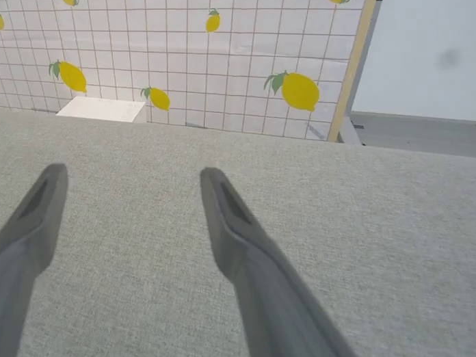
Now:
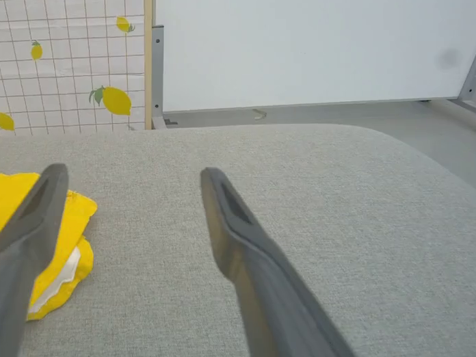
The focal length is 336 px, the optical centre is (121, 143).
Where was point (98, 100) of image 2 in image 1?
[275, 87]
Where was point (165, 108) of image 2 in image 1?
[356, 107]
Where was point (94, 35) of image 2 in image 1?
[291, 5]
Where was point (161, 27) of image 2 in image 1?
[379, 1]
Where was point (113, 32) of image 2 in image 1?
[319, 2]
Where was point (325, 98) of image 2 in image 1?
out of view
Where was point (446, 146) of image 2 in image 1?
out of view
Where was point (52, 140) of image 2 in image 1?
[262, 147]
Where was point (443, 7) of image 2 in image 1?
out of view
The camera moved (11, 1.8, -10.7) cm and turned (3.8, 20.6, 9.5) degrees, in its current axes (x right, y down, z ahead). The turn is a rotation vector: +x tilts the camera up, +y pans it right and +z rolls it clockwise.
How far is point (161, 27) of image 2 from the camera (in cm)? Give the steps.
Match in image 1: (379, 1)
Lens distortion: too large to triangulate
Depth: about 103.9 cm
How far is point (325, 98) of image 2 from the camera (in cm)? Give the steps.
Match in image 1: out of view, so can't triangulate
Depth: about 120.4 cm
